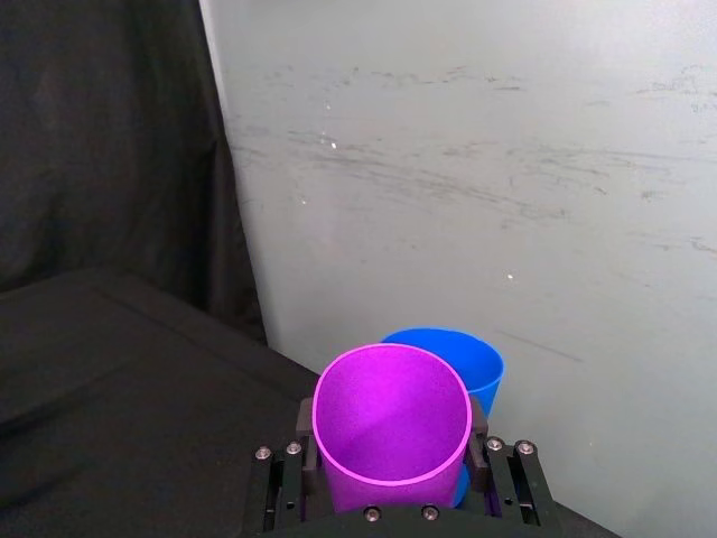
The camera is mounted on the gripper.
| depth of point (698,510) | 54.2cm |
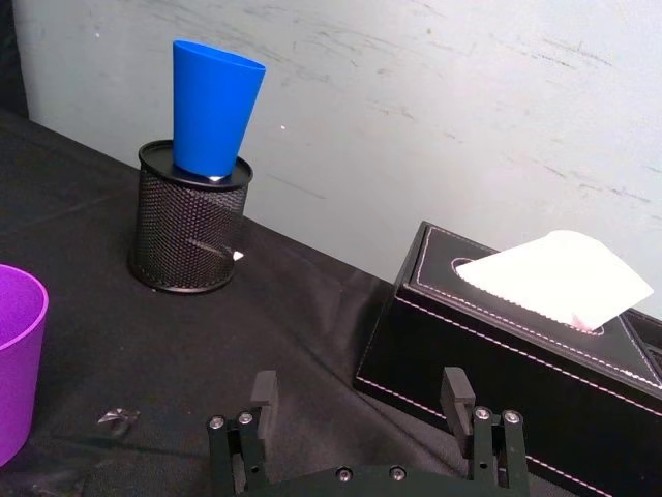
| depth of point (487,266) | 29.1cm |
